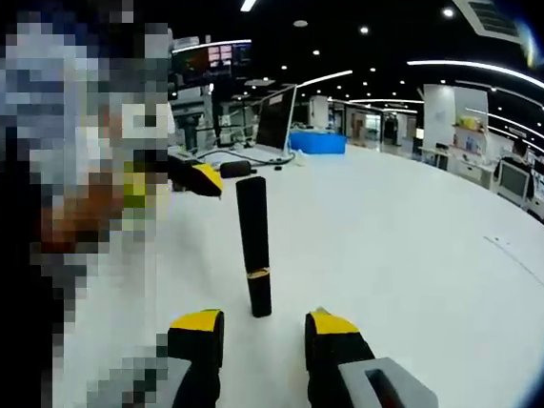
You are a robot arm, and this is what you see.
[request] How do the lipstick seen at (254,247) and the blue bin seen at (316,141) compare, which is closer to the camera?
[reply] That's the lipstick.
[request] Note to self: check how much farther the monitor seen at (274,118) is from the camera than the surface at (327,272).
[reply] Something like 21.6 in.
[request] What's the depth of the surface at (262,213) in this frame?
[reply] I'd estimate 4.2 in.
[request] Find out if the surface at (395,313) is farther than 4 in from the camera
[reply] yes
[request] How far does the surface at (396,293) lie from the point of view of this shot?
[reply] I'd estimate 5.7 in.
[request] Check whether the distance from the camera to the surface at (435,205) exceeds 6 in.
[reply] yes
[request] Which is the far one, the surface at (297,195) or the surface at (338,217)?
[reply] The surface at (297,195) is further.
